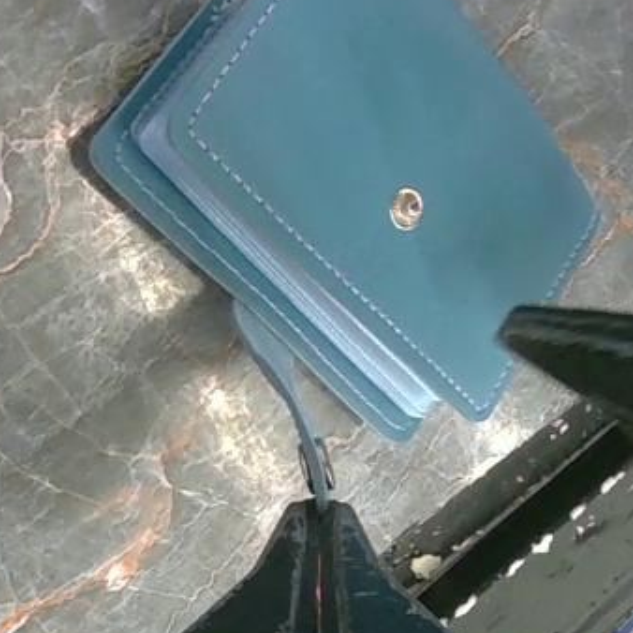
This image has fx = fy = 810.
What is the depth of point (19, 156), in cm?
15.3
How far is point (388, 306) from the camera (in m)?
0.175
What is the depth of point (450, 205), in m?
0.177
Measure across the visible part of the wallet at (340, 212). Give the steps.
Real size ≈ 7.7 cm
Opposite edges: (249, 312), (489, 52)
Apparent size = sqrt((489 - 249)^2 + (312 - 52)^2) = 354 px
